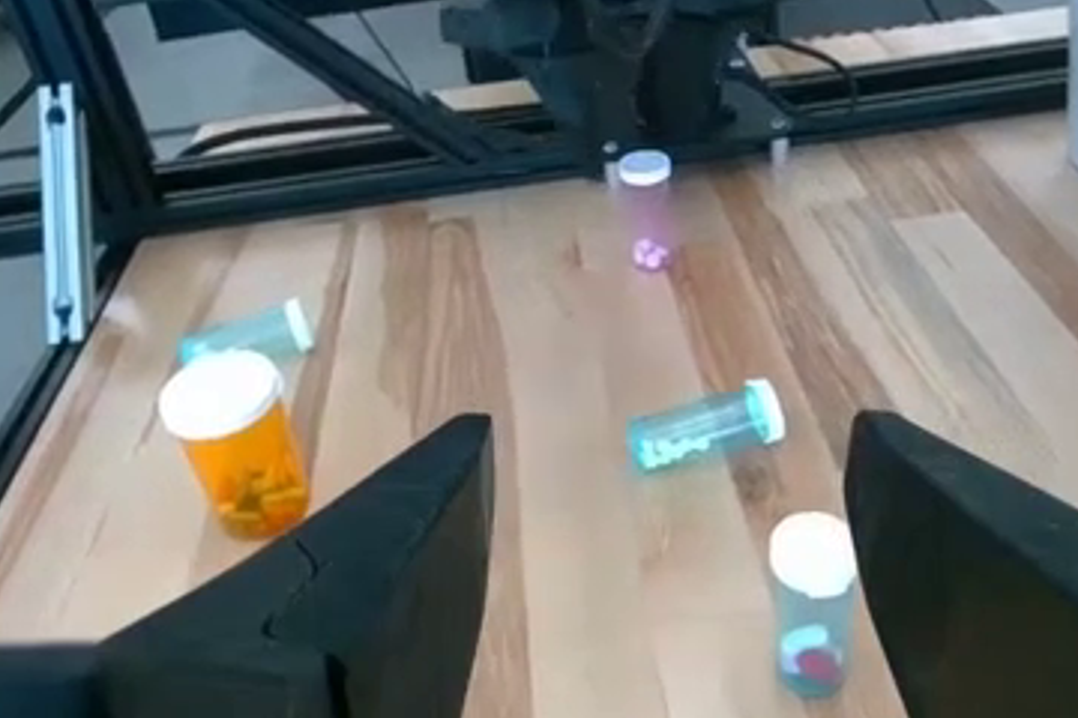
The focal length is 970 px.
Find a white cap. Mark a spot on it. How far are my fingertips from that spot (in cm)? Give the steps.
Where the fingertips would meet: at (677, 454), depth ≈ 10.9 cm
White cap: at (223, 390), depth ≈ 37.6 cm
Ahead = object depth - fingertip depth = 37.6 - 10.9 = 26.7 cm
Right of the fingertips ≈ -15.1 cm
Down from the fingertips ≈ 2.1 cm
Total distance = sqrt(ahead^2 + right^2 + down^2) = sqrt(26.7^2 + (-15.1)^2 + 2.1^2) = 30.7 cm
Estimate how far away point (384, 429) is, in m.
0.448
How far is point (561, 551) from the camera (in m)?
0.377
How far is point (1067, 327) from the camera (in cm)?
45.9
